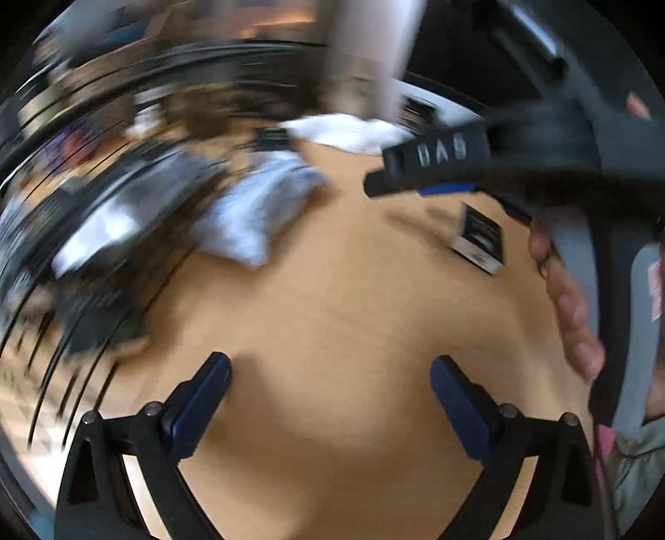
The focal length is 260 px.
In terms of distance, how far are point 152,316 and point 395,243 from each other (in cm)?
17.3

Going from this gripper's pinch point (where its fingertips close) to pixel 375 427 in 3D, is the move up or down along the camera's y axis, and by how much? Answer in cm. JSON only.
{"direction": "down", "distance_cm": 3.7}

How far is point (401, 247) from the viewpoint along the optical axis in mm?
186

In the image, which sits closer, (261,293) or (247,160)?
(261,293)

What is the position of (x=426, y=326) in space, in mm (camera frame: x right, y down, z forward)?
(60, 28, 149)

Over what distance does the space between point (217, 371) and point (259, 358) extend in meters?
0.027

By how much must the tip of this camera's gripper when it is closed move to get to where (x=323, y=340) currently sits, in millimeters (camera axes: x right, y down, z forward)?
(-3, -4, 3)

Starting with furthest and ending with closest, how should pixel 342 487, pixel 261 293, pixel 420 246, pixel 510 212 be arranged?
pixel 510 212
pixel 420 246
pixel 261 293
pixel 342 487

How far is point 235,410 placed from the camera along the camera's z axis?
10.3 centimetres

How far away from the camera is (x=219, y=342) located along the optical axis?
12.1 centimetres

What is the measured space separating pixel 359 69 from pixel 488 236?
1.006ft

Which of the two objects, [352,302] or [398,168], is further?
[352,302]

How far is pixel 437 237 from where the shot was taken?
0.663 feet

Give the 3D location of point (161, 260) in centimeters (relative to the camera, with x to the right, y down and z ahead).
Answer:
(-11.0, -1.4, 14.1)

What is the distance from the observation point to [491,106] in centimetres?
19.4

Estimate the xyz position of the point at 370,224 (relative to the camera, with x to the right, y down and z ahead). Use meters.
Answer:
(0.032, -0.045, 0.194)

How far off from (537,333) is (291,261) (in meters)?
0.212

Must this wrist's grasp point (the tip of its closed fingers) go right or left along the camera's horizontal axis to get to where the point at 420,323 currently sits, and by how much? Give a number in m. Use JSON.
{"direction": "right", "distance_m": 0.057}

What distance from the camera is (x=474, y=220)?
196 mm

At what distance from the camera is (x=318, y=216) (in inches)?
7.42

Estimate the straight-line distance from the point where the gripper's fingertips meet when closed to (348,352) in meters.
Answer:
0.011

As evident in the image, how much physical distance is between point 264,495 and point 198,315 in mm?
99

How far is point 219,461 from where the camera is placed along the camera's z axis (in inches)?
3.42

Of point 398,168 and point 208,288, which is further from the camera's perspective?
point 208,288

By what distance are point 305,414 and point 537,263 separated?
0.290 m

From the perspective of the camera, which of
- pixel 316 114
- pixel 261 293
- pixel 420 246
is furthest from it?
pixel 316 114

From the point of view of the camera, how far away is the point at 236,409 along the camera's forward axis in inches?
4.09
